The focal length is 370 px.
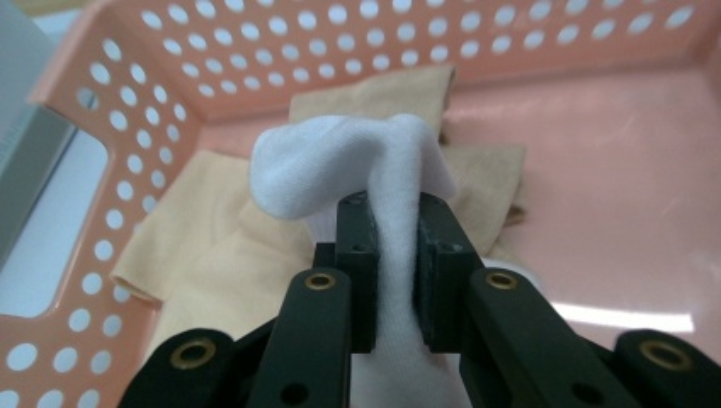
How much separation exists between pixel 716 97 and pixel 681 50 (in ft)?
0.095

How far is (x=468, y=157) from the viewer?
14.9 cm

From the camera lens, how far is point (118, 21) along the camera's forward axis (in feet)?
0.578

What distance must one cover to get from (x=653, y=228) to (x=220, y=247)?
18.1 centimetres

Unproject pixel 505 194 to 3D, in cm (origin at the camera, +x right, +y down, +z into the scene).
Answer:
(5.8, -0.4, 14.5)

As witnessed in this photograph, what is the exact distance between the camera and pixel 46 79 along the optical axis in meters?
0.153

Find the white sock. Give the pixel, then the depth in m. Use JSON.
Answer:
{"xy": [340, 165], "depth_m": 0.096}

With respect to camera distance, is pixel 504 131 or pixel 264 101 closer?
pixel 504 131

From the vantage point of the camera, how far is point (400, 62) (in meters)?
0.191

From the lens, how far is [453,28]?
0.173 meters

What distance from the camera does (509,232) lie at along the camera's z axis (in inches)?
6.26

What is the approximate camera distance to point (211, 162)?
0.199 meters

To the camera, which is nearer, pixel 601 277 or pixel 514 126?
pixel 601 277

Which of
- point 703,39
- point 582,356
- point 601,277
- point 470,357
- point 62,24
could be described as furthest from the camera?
point 62,24

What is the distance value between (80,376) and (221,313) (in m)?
0.060

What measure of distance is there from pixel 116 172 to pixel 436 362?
0.166 metres

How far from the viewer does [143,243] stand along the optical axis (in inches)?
6.80

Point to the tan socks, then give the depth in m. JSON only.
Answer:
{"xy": [208, 247], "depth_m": 0.173}

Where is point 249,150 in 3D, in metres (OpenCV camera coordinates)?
(-0.064, -0.031, 0.215)
